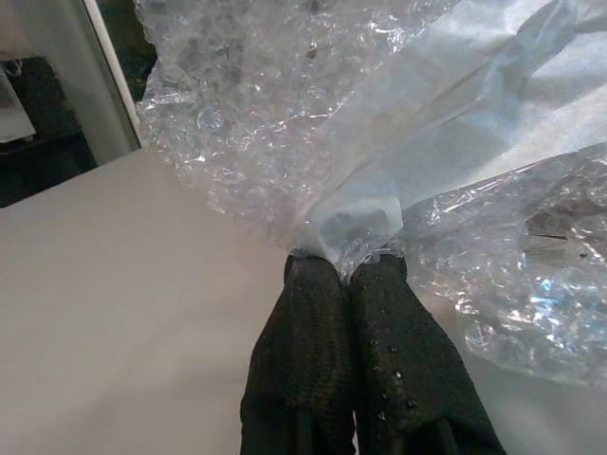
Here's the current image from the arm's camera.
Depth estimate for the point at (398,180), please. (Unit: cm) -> 9.0 centimeters
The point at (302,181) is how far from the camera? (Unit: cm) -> 9.7 centimeters
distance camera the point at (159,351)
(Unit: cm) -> 21.0 centimeters
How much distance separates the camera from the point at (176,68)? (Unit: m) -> 0.111 meters
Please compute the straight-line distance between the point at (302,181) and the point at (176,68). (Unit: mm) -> 53 millimeters
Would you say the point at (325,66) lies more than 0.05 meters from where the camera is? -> yes
